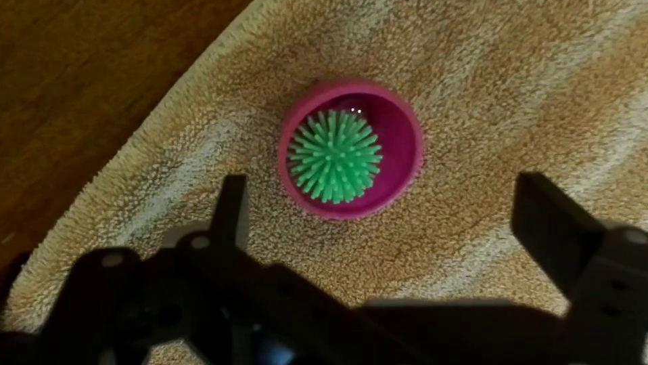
the green spiky ball at <333, 156> physical width (cm) = 3.7
the pink bowl at <354, 95> camera depth (cm) = 19.8
the green spiky ball at <333, 156> range from camera (cm) = 19.1
